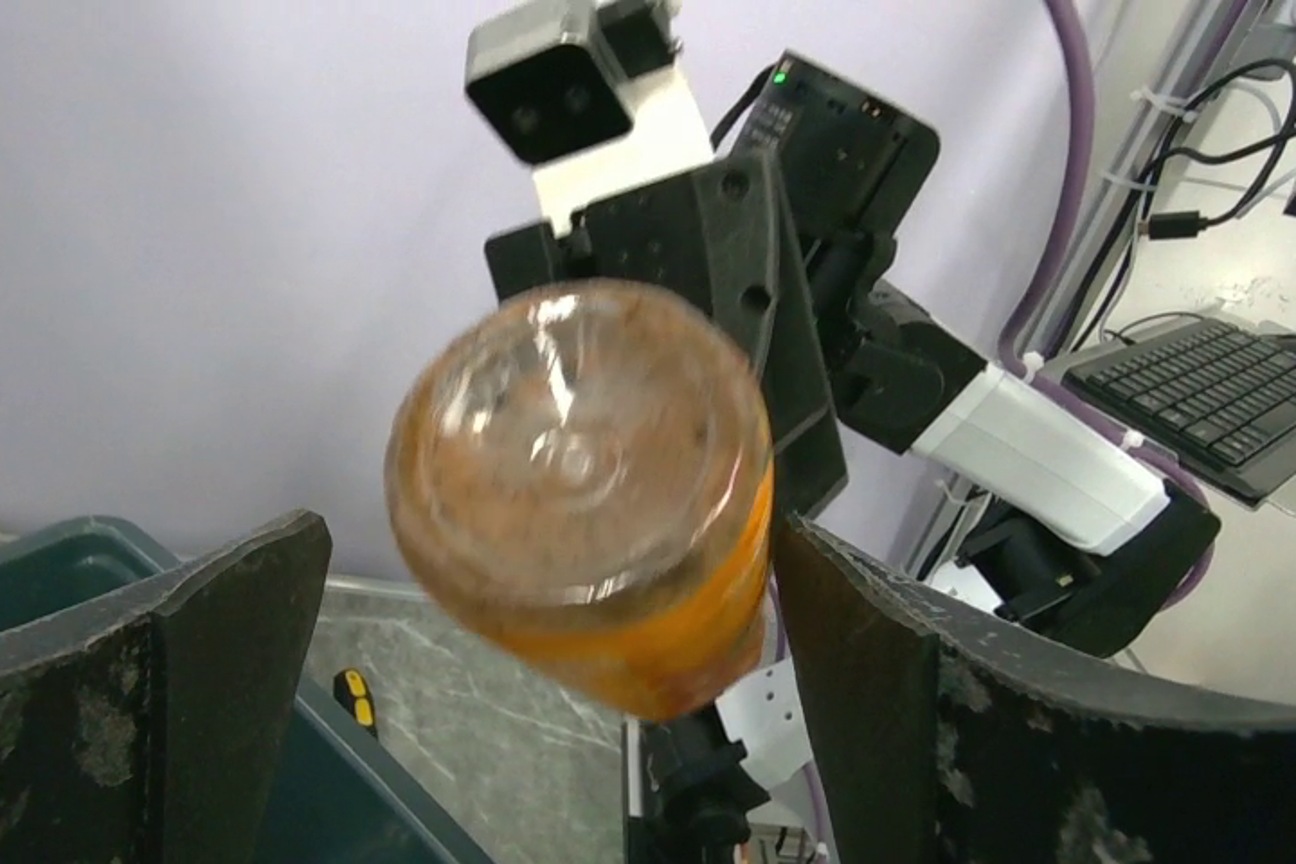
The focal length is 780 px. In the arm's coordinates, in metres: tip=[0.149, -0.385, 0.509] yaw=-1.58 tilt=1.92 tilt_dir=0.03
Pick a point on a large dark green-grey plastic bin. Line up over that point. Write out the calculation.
Large dark green-grey plastic bin: at (350, 814)
Spot straight below the gripper: (547, 528)
Gap right in the picture ≈ -0.055 m
Gap up in the picture ≈ 0.043 m (measured parallel to the ground, though from here the point appears below the landing spot)
Picture right, in the arm's axes = (cos(yaw), sin(yaw)) = (cos(-1.58), sin(-1.58)) = (-0.009, -1.000)
Picture up, in the arm's axes = (-sin(yaw), cos(yaw)) = (1.000, -0.009)
Move = gap right × picture right + gap up × picture up = -0.055 × (-0.009, -1.000) + 0.043 × (1.000, -0.009) = (0.043, 0.055) m
Target = tip + move = (0.149, -0.385) + (0.043, 0.055) = (0.192, -0.330) m
Distance to move = √(0.043² + 0.055²) = 0.070 m
Already lined up (within 0.02 m)? 0.070 ≥ 0.02, so no
